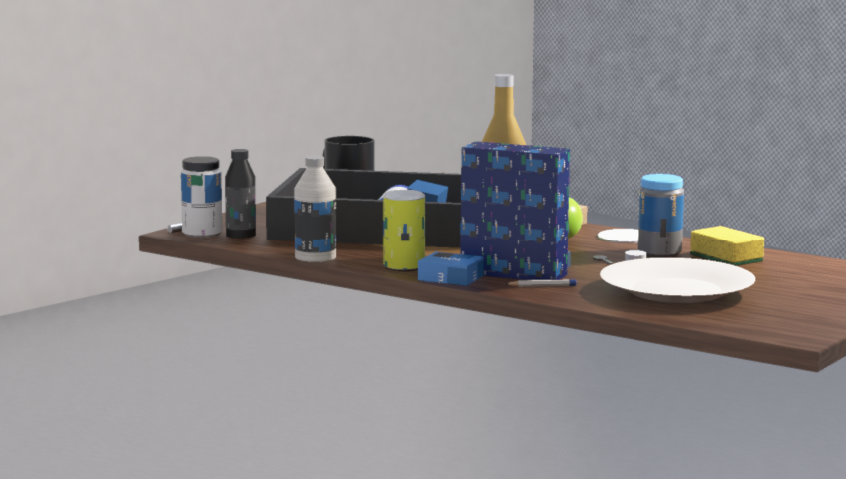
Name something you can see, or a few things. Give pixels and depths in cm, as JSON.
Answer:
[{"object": "can", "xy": [403, 230], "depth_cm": 322.5}, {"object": "jar", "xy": [660, 216], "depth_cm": 332.5}]

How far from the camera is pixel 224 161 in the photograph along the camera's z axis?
21.698ft

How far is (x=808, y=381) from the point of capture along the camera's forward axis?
546.4 cm

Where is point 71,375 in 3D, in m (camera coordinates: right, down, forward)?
(-0.943, 0.365, 5.486)

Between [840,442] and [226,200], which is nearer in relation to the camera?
[226,200]

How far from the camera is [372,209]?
11.201 ft

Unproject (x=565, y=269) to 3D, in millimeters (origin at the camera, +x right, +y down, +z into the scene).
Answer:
(224, 48, 3216)

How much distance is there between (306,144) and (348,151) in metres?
3.16

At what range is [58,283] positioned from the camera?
6.21 meters

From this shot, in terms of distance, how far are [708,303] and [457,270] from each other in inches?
15.34

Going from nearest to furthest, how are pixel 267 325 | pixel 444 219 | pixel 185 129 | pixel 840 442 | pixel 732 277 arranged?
pixel 732 277 → pixel 444 219 → pixel 840 442 → pixel 267 325 → pixel 185 129

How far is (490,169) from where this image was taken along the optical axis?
3176 millimetres

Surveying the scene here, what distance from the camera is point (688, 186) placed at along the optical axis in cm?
721.4

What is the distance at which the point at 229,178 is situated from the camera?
3.45m

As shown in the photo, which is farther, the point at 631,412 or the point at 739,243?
the point at 631,412

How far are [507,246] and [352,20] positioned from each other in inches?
150.62

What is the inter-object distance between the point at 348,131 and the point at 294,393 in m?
1.83

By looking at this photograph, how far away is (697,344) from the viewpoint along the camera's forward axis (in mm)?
2912
